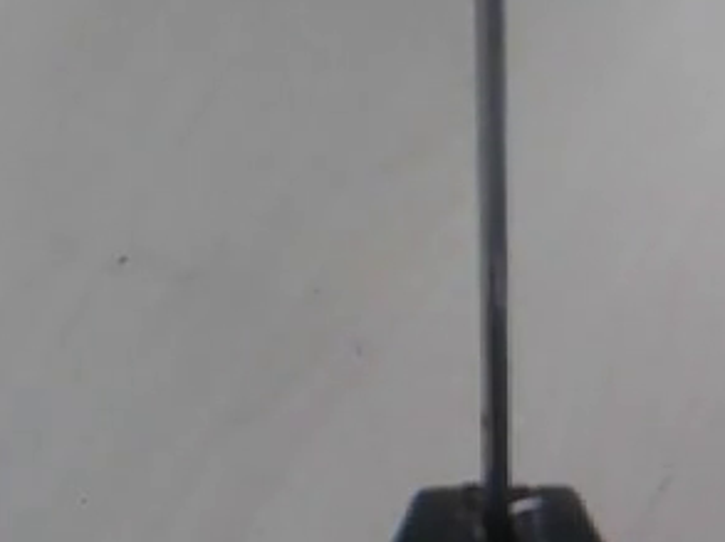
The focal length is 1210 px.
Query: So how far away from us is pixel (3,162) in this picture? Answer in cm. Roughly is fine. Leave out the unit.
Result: 30
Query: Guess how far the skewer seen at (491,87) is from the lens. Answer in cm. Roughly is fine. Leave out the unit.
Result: 27
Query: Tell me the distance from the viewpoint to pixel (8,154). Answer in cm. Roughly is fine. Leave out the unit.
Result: 30
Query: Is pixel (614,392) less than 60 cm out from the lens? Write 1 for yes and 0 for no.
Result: 1
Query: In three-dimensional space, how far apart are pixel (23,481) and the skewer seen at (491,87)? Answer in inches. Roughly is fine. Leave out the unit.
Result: 6
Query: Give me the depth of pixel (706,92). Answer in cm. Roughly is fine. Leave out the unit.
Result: 26
